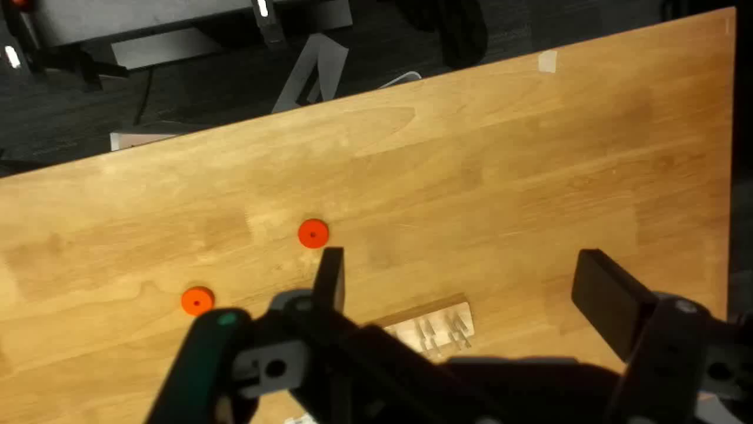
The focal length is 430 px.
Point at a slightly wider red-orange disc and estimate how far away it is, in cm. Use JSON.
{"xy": [312, 231], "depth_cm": 52.3}
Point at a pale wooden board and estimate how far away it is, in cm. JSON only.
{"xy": [492, 166], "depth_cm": 54.7}
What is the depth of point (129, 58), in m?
1.073
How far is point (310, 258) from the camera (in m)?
0.541
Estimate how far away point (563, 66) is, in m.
0.528
